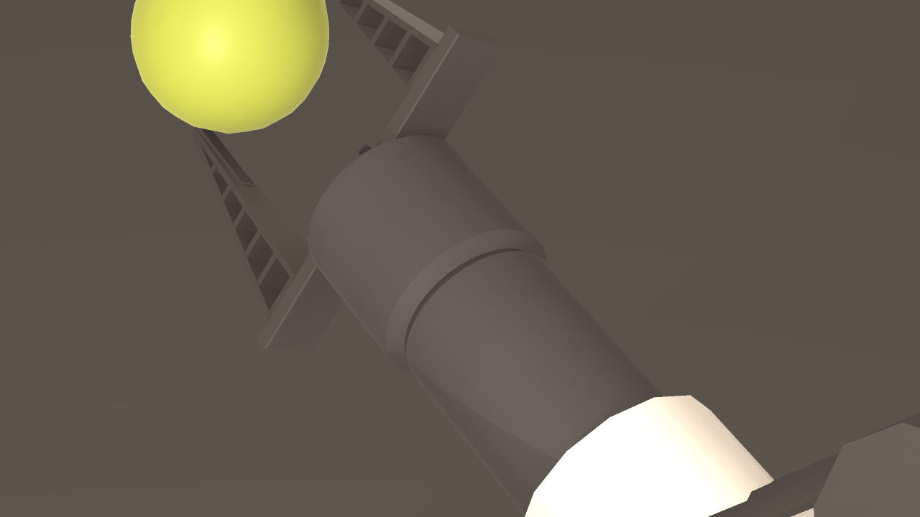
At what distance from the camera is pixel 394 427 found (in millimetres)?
2002

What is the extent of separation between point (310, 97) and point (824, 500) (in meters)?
2.190

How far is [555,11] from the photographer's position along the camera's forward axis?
8.806 feet

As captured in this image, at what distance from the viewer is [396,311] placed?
1.913ft

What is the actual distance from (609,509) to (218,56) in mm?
233

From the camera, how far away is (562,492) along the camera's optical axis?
0.525m

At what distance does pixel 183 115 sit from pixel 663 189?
170.2 centimetres

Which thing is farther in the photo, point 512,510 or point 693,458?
point 512,510

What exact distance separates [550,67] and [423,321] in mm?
2014

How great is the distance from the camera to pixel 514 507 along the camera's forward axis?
191.0 centimetres

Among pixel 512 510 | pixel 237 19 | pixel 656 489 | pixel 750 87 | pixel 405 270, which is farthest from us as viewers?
pixel 750 87

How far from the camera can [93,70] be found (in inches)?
100.51

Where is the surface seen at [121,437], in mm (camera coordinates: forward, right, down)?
(1987, -352, 186)

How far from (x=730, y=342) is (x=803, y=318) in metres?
0.096

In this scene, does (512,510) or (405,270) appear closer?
(405,270)

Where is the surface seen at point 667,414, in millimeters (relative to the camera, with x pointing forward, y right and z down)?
(529, 57, 43)

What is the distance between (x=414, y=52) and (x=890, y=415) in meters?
1.491

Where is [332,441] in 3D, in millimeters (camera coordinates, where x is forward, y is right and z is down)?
(1985, -132, 190)

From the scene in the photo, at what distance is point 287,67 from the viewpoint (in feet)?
2.188

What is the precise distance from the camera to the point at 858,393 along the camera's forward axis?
80.69 inches

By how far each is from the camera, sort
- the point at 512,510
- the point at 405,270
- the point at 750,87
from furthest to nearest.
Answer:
1. the point at 750,87
2. the point at 512,510
3. the point at 405,270

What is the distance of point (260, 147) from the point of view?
2.412 m
